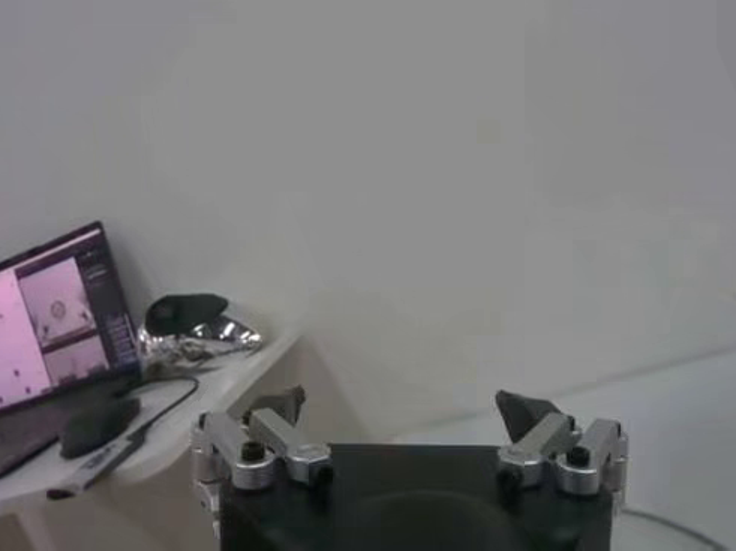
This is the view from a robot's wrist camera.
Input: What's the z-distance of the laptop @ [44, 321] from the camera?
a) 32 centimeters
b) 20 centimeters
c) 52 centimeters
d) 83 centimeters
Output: d) 83 centimeters
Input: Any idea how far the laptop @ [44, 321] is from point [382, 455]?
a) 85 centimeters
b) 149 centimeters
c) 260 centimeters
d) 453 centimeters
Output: a) 85 centimeters
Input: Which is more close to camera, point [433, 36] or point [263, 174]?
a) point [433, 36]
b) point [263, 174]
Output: a) point [433, 36]
